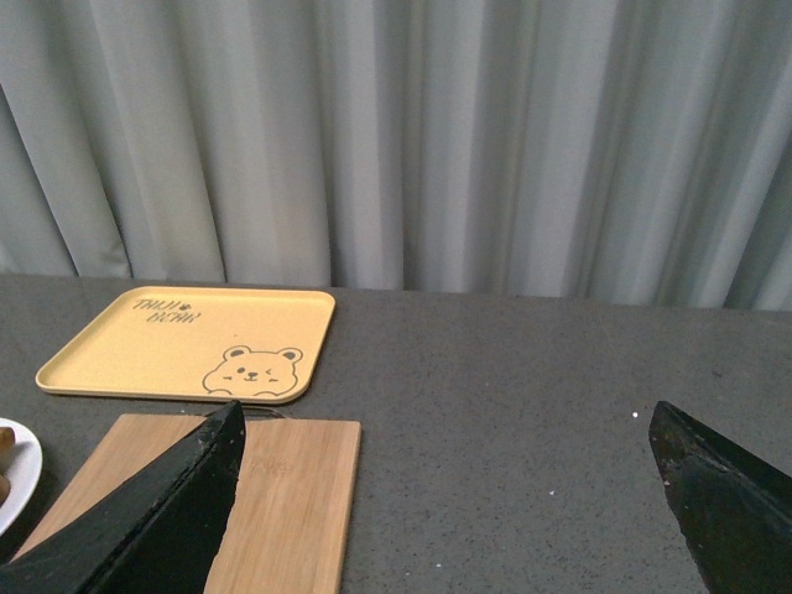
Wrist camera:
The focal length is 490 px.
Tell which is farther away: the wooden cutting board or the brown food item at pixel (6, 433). The brown food item
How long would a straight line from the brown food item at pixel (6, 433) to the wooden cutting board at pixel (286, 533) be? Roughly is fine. 28 centimetres
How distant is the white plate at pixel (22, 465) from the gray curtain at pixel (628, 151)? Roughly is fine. 75 centimetres
